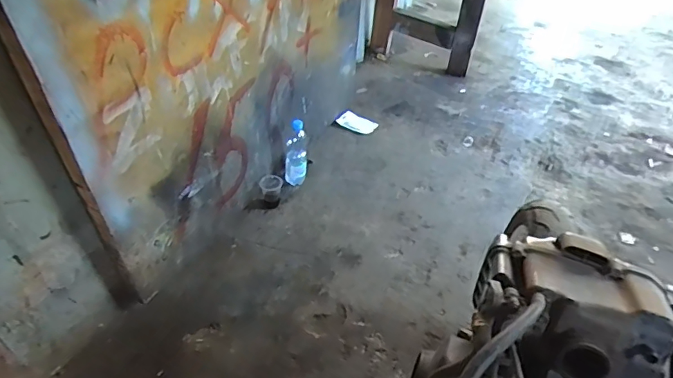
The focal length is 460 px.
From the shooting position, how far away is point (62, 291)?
100.2 cm

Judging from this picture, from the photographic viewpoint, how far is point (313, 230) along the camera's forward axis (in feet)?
4.811

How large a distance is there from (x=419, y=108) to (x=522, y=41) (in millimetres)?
939

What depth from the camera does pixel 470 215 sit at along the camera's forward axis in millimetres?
1507

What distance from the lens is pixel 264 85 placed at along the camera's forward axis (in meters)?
1.323

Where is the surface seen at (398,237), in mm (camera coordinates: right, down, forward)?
(193, 151, 1434)

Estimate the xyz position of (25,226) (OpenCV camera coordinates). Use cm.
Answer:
(-58.6, 7.1, 86.9)

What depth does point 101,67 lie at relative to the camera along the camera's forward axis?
842 mm

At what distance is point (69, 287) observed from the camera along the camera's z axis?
101.2cm

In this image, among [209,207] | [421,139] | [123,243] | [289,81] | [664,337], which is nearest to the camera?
[664,337]

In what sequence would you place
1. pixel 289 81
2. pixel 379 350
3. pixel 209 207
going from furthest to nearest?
pixel 289 81 > pixel 209 207 > pixel 379 350

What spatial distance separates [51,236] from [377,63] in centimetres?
173.4

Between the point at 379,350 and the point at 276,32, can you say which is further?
the point at 276,32

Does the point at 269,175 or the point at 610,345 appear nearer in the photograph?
the point at 610,345

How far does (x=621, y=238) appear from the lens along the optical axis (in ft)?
4.854

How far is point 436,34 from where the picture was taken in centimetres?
211.9

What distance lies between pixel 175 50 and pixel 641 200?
158.0 centimetres

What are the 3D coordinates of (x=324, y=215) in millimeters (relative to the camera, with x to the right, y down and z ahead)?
(-39, 86, 1521)

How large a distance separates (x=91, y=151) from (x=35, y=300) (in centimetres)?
34.7

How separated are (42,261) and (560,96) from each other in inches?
81.57

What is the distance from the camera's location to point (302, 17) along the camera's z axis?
54.44 inches

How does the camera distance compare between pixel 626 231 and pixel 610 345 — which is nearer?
pixel 610 345

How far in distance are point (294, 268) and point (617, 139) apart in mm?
1449
